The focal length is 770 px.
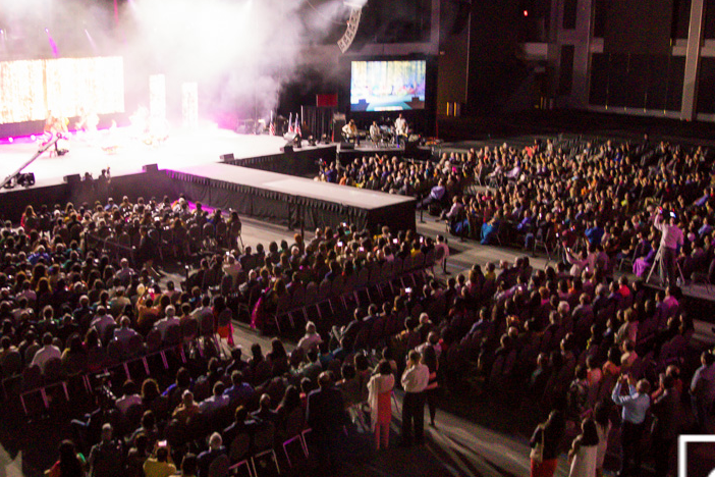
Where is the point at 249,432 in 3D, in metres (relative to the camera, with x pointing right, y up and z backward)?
(-1.07, -1.91, -7.55)

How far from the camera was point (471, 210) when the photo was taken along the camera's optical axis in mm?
18688

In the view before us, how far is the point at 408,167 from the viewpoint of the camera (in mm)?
23059

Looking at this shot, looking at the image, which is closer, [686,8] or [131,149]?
[131,149]

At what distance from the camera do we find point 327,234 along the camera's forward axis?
1461 centimetres

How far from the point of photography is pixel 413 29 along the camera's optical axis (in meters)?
35.1

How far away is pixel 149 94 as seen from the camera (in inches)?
1136

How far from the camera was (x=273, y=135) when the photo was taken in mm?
28710

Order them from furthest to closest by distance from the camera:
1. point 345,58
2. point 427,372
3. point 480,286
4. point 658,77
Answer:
point 658,77
point 345,58
point 480,286
point 427,372

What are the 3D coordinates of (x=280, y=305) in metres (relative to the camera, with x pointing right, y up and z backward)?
(-1.21, -1.05, -12.03)

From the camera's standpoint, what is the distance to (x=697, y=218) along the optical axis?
1605 cm

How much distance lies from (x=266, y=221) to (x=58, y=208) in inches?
199

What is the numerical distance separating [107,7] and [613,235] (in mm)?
19773

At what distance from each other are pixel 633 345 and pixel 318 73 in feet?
76.9

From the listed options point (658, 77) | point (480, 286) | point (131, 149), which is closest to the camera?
point (480, 286)

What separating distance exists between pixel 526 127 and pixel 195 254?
22.4m

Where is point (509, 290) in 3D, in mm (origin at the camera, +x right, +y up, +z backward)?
(2266, -786, -11825)

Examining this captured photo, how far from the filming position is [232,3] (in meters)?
29.3

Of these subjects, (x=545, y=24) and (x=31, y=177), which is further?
(x=545, y=24)

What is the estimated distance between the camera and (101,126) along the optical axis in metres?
28.3

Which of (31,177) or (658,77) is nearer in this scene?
(31,177)

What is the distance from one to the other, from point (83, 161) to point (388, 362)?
1654cm

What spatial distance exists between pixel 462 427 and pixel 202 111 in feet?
75.8
